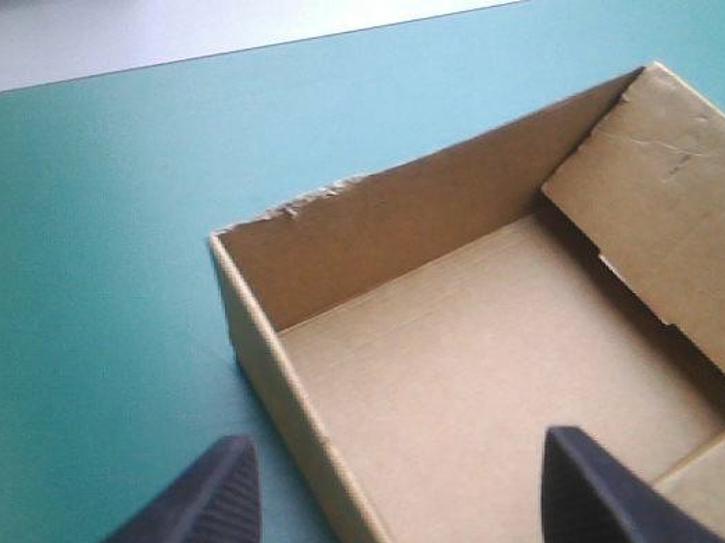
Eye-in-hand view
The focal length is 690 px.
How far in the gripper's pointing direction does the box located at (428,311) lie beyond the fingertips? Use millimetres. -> 268
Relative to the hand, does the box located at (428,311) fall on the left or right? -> right
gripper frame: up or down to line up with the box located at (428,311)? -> down
